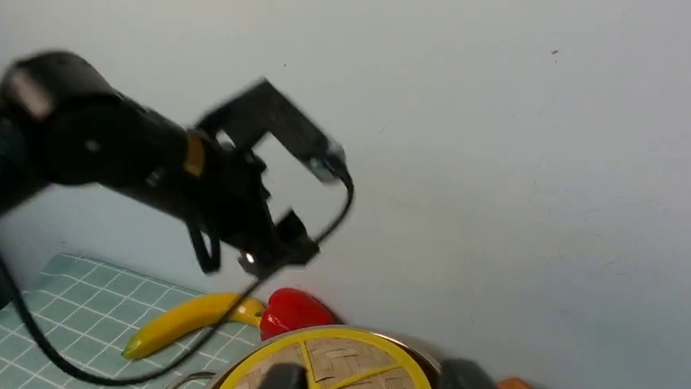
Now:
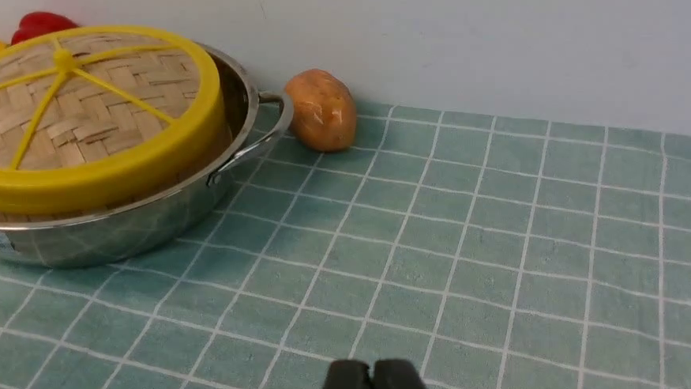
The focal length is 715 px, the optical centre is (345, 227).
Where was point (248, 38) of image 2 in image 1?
[456, 338]
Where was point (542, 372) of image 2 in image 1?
out of view
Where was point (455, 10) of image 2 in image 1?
[651, 362]
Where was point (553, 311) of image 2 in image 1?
out of view
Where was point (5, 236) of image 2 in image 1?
out of view
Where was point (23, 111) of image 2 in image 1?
out of view
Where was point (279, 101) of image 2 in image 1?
out of view
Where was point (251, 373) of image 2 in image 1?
out of view
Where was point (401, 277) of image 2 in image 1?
out of view
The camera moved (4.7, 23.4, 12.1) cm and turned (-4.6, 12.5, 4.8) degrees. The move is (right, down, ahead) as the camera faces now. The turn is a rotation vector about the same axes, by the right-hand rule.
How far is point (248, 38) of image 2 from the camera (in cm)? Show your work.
Same point in image 1: (456, 338)
Lens distortion: small
Without the rotation = (456, 338) rotated by (4.6, -12.5, -4.8) degrees = (305, 276)
Disparity in y = 276 - 38 = 238 px
Pixels from centre = 276 - 227 = 49 px
Depth = (focal length · move down - pixels from centre · move ahead) / disparity = (715 · 23.4 - 49 · 12.1) / 238 = (16731 - 592.9) / 238 = 16138.1 / 238 = 67.8 cm
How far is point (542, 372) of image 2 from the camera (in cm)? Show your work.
Same point in image 1: out of view, so can't triangulate
Estimated depth ≈ 43.9 cm
